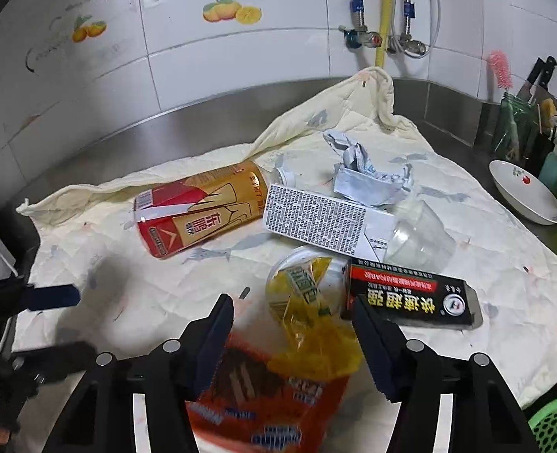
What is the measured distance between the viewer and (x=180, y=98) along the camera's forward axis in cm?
35.0

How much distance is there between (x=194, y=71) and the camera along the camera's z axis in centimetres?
32.8

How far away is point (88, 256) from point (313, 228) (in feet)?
1.022

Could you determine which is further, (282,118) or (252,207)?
(282,118)

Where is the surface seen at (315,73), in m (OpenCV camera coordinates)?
(0.068, -0.299, 0.404)

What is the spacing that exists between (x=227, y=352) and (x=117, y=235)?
0.254 meters

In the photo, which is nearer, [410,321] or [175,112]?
[410,321]

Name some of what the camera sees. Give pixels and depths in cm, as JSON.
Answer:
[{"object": "crinkly orange wrapper", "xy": [267, 411], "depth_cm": 10.7}]

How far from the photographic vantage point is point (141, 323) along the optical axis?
19.1cm

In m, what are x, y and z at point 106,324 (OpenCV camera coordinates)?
(-0.179, 0.097, 0.189)

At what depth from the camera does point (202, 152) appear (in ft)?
1.325

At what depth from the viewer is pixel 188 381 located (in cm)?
6.1

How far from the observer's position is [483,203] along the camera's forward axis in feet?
0.848

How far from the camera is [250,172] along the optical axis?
0.246 meters

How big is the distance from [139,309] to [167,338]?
49 mm

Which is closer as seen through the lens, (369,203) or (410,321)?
(410,321)

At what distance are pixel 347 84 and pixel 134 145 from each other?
1.304 feet

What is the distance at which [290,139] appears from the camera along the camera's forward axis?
413 millimetres
